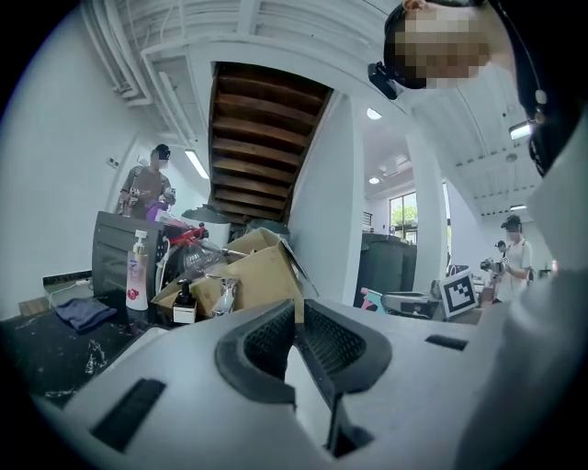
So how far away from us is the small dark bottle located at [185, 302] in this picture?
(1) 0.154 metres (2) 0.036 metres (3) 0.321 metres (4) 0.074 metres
3
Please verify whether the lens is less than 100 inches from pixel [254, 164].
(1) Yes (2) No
1
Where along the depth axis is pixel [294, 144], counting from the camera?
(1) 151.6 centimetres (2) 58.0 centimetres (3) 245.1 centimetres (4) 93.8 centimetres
1
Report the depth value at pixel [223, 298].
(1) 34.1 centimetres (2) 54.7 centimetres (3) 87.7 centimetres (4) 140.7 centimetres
1
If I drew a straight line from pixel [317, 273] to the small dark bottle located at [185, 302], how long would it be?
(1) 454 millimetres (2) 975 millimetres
2
